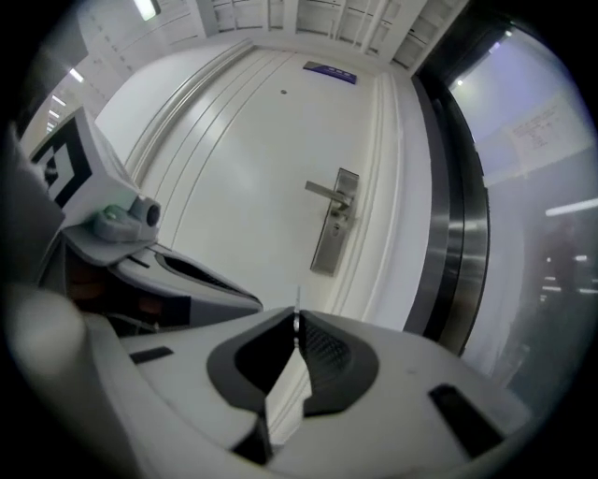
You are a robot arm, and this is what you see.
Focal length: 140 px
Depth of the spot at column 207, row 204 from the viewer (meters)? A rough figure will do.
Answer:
0.38 meters.
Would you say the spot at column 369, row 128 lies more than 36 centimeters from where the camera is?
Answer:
yes
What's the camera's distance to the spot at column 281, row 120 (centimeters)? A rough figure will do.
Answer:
Looks like 42 centimeters.
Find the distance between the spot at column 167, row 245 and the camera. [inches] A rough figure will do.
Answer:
Maybe 14 inches.
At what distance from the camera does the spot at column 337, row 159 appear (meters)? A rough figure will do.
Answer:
The camera is 0.42 meters from the spot at column 337, row 159.
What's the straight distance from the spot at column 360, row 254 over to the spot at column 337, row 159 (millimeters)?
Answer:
Roughly 311 millimeters.
